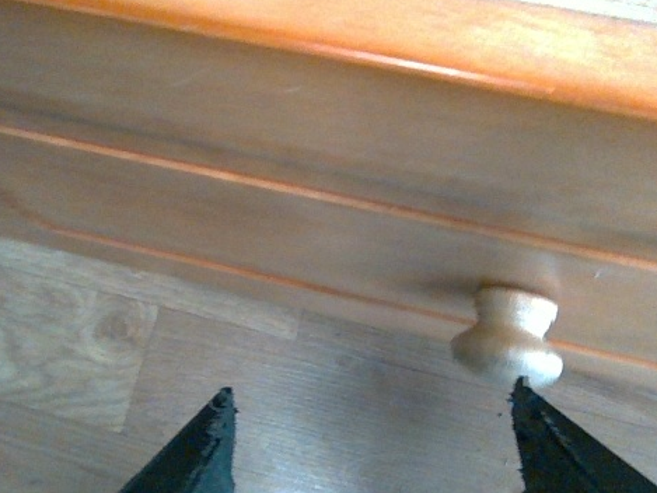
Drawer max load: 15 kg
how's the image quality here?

Soft and slightly blurry, a bit grainy.

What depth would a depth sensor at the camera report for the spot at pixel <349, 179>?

0.097 meters

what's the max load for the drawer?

The drawer's max load is 15 kg.

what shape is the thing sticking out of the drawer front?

It's a rounded knob with a narrower neck.

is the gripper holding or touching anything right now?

No, the gripper is open and isn't holding or touching anything.

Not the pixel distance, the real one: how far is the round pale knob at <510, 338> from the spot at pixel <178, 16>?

0.088 meters

